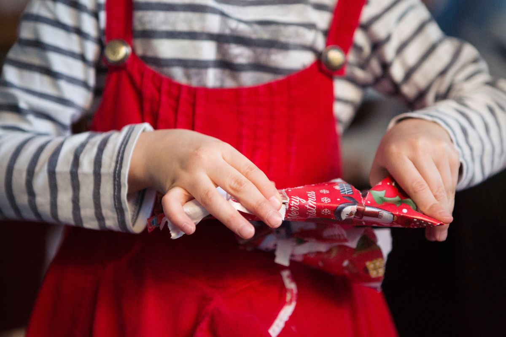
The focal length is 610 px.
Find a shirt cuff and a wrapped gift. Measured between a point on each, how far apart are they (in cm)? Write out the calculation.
Shirt cuff: pixel (138, 200), depth: about 45.9 cm
Wrapped gift: pixel (326, 225), depth: about 43.4 cm
Difference across the image: about 14.0 cm
Depth difference = 45.9 - 43.4 = 2.5 cm
Straight-line distance = sqrt(difference across the image^2 + depth difference^2) = sqrt(14.0^2 + 2.5^2) = 14.2 cm
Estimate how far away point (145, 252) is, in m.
0.469
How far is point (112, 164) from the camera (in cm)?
44.0
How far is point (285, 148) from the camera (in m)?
0.499
